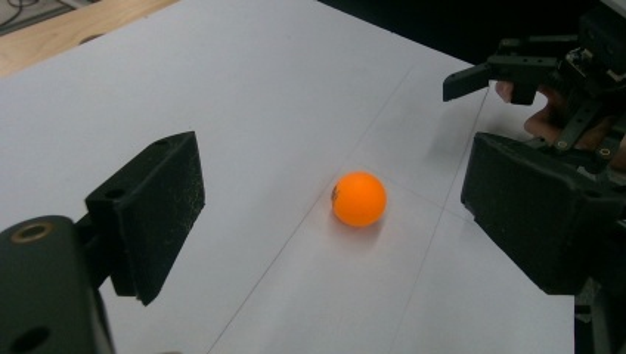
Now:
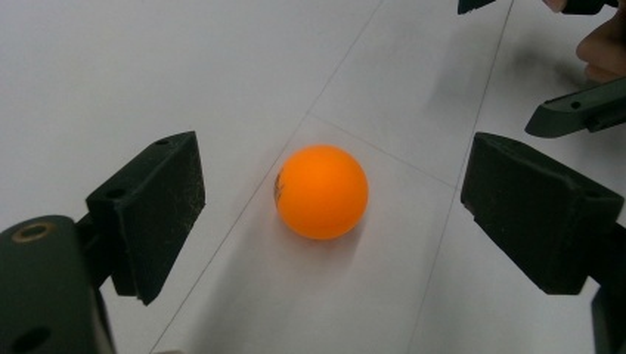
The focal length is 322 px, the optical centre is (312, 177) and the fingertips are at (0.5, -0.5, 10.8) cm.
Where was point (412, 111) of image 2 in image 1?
[415, 160]
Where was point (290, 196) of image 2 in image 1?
[343, 196]
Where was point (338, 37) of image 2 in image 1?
[367, 111]
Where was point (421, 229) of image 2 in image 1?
[419, 231]
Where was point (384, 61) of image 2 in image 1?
[397, 128]
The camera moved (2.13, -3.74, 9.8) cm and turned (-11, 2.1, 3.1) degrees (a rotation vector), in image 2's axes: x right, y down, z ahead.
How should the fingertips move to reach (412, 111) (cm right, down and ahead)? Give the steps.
Match in image 1: (415, 160)
Lens distortion: small
Without the rotation = (415, 160) rotated by (11, -2.1, -3.1) degrees = (402, 92)
Shift in y = 92 - 111 = -19 px
Pixels from centre = 92 - 177 = -85 px
Depth = (focal length · move down - pixels from centre · move ahead) / shift = (322 · (-3.74) - (-85) · 9.8) / (-19) = (-1204.28 - (-833)) / (-19) = -371.28 / (-19) = 19.5 cm
Right of the camera = (x - centre x) · depth / focal length = (412 - 312) · 19.5 / 322 = 6.1 cm
Down from the camera = (y - centre y) · depth / focal length = (111 - 177) · 19.5 / 322 = -4.0 cm
Offset = (right, down, depth) - fingertips = (6.1, -4.0, 19.5) - (0.5, -0.5, 10.8) = (5.6, -3.5, 8.7) cm
If I closed now, would that point be between the fingertips? no
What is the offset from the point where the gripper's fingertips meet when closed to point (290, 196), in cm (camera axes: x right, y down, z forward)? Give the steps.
Match in image 1: (343, 196)
Lens distortion: small
Without the rotation = (343, 196) rotated by (11, -2.1, -3.1) degrees = (331, 133)
Shift in y = 133 - 196 = -63 px
Pixels from centre = 133 - 177 = -44 px
Depth = (focal length · move down - pixels from centre · move ahead) / shift = (322 · (-3.74) - (-44) · 9.8) / (-63) = (-1204.28 - (-431.2)) / (-63) = -773.08 / (-63) = 12.3 cm
Right of the camera = (x - centre x) · depth / focal length = (290 - 312) · 12.3 / 322 = -0.8 cm
Down from the camera = (y - centre y) · depth / focal length = (196 - 177) · 12.3 / 322 = 0.7 cm
Offset = (right, down, depth) - fingertips = (-0.8, 0.7, 12.3) - (0.5, -0.5, 10.8) = (-1.3, 1.2, 1.5) cm
If I closed now, would that point be between the fingertips? maybe
